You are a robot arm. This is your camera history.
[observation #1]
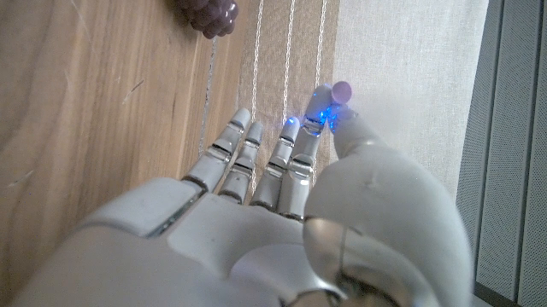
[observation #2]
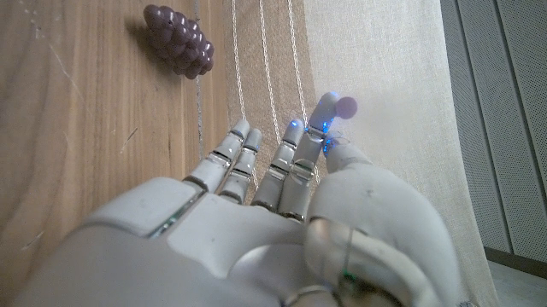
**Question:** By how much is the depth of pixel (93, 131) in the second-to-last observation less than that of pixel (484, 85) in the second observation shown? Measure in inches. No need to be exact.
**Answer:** 36 inches

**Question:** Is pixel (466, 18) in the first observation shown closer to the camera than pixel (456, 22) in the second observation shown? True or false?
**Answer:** true

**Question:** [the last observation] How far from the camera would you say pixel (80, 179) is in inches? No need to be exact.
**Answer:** 6 inches

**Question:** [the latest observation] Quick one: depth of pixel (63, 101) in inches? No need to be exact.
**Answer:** 5 inches

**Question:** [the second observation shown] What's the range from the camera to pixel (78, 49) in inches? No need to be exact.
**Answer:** 6 inches

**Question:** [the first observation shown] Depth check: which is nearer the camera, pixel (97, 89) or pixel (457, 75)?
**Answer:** pixel (97, 89)

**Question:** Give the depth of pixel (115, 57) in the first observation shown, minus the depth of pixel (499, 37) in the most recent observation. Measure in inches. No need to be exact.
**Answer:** -35 inches

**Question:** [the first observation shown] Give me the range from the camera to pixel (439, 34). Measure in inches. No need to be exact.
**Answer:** 27 inches

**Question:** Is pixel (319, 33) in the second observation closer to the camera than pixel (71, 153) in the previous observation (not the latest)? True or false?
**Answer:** false

